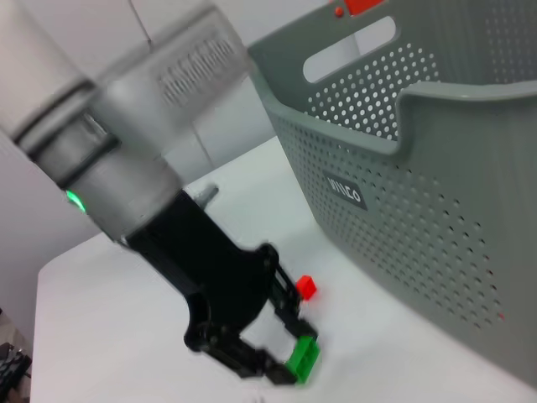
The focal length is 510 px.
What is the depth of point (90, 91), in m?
0.258
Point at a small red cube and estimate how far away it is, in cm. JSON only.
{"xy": [306, 287], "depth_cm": 41.9}
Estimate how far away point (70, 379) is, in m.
0.464
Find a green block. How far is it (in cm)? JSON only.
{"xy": [300, 363], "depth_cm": 34.3}
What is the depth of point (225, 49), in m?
0.280
